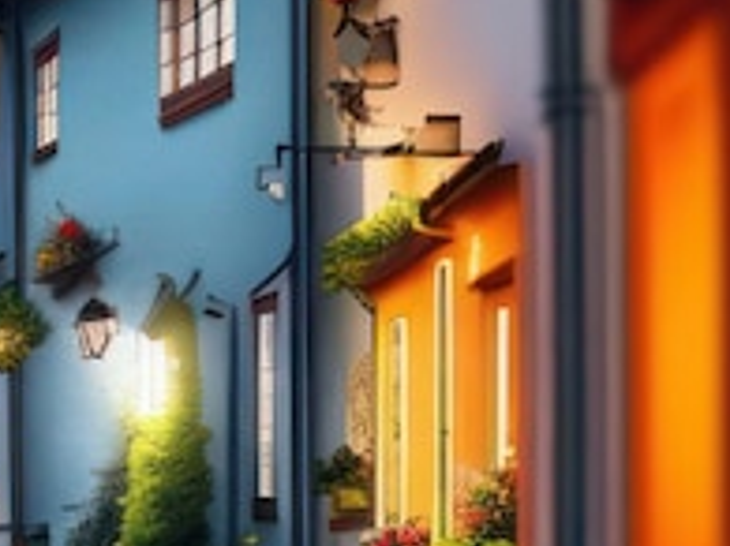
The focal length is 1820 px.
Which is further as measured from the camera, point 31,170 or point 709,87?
point 31,170

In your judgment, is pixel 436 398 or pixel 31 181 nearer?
pixel 436 398

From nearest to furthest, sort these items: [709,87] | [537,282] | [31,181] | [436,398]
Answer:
[709,87], [537,282], [436,398], [31,181]

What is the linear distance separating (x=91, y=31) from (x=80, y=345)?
245 centimetres

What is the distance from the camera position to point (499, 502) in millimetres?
6691

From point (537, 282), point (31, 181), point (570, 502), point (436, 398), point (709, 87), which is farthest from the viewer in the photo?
point (31, 181)

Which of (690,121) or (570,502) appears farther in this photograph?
(690,121)

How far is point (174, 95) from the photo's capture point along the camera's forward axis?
12657 mm

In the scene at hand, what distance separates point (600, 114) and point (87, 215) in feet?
33.3

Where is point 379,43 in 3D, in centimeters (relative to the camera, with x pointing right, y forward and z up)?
(7, 910, 114)

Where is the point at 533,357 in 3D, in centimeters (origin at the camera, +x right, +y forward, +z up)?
(46, 510, -23)

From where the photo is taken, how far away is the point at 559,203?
2.98 meters

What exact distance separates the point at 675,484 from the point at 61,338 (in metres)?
10.9

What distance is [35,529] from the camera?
1440cm

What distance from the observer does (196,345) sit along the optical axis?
1225 cm

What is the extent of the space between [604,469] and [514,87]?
126 inches

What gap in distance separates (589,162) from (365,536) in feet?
19.6

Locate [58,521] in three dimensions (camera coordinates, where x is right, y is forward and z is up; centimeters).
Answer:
(-240, 1404, -195)

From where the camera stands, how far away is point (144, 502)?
38.2 feet

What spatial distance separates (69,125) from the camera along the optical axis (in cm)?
1411

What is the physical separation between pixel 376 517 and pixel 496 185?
3273 millimetres

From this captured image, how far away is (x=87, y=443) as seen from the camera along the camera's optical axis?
13.6 metres

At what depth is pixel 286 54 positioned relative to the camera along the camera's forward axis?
36.0 feet
